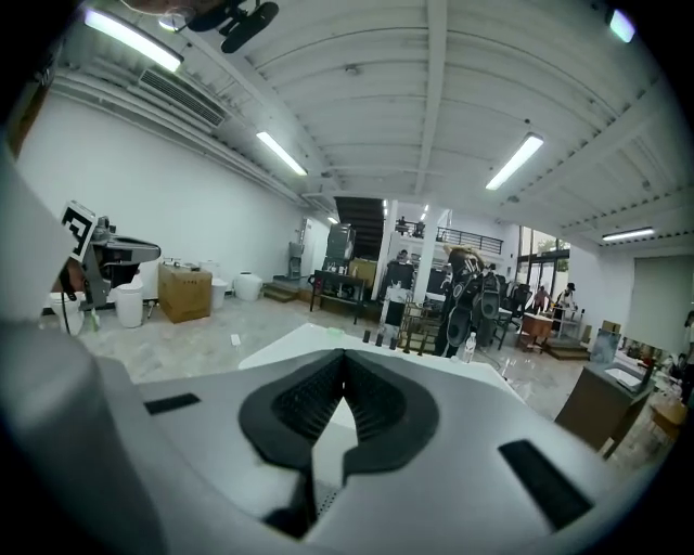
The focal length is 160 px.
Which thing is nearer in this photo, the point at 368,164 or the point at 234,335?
the point at 234,335

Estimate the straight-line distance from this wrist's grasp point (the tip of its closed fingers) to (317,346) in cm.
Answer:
105.1

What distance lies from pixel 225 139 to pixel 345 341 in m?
3.64

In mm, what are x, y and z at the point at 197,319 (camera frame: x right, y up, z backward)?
(-2071, -650, -1767)

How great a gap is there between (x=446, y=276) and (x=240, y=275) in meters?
4.29

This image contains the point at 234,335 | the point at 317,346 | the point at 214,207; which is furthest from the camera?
the point at 214,207

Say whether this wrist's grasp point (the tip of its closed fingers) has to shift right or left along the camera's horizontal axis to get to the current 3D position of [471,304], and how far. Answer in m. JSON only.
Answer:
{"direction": "right", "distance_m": 1.505}

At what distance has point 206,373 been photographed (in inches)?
39.24

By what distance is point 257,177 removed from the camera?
2.81 m

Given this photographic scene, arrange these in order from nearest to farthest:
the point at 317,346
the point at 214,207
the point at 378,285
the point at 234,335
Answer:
the point at 317,346
the point at 234,335
the point at 214,207
the point at 378,285

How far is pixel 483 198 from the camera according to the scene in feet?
8.35

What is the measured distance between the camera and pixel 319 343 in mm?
1099

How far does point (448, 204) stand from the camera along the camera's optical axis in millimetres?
2926

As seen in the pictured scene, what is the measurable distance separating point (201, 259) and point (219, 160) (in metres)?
1.76

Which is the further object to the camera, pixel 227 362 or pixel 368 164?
pixel 368 164

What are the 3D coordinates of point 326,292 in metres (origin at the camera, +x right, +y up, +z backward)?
(-0.454, -0.445, -3.677)

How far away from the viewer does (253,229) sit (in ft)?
10.99

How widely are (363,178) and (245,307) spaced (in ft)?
11.15

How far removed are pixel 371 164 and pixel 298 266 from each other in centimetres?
359.0

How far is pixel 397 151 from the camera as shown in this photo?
6.821 ft

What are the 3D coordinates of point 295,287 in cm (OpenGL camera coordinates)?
(-128.5, -38.2, -397.8)

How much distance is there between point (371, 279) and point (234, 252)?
2.96 m

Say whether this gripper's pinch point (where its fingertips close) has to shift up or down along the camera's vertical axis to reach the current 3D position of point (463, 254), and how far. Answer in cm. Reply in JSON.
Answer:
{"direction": "up", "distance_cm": 28.5}

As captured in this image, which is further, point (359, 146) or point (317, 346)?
point (359, 146)

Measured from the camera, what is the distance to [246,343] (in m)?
1.65

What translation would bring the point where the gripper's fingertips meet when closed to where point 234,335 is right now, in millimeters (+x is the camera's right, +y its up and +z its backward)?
(-1367, -720, -1602)

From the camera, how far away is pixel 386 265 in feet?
12.29
